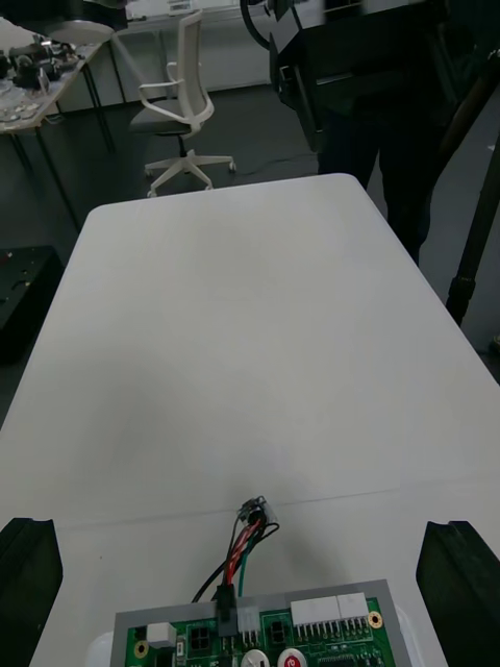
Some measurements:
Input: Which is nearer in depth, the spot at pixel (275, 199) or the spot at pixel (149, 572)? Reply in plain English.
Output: Of the spot at pixel (275, 199) and the spot at pixel (149, 572), the lower depth value goes to the spot at pixel (149, 572).
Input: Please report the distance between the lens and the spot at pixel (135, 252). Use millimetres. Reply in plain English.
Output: The distance from the camera to the spot at pixel (135, 252) is 943 mm.
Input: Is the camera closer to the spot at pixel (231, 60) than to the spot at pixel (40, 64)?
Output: no
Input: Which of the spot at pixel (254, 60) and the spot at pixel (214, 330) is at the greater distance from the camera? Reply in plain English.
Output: Between the spot at pixel (254, 60) and the spot at pixel (214, 330), the one lying at greater depth is the spot at pixel (254, 60).
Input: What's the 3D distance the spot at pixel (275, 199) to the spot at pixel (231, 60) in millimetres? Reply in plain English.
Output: Going straight from the spot at pixel (275, 199) to the spot at pixel (231, 60) covers 4121 mm.
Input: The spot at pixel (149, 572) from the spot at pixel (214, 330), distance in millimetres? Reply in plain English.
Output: The Euclidean distance from the spot at pixel (149, 572) to the spot at pixel (214, 330) measures 389 mm.
